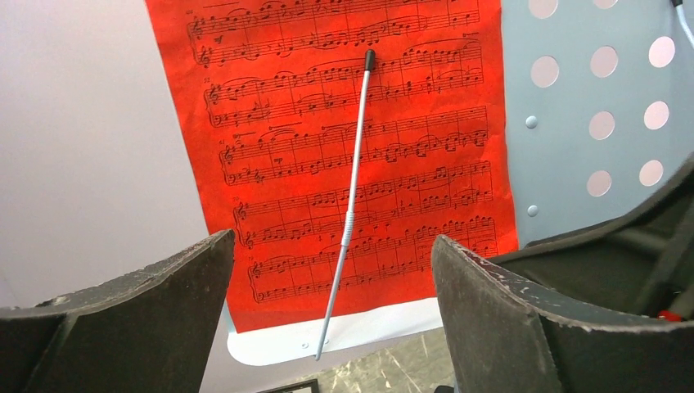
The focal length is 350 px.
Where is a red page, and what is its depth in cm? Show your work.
Position in the image: (263, 57)
Edges: (192, 166), (504, 144)
Size in the image = sqrt((504 - 192)^2 + (166 - 144)^2) = 313 px
Actual size: about 20.6 cm
Distance from the camera = focal length * actual size / size in the image = 350 * 20.6 / 313 = 23.0 cm
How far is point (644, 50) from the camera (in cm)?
23.2
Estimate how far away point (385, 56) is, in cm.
22.0
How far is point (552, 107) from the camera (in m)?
0.234
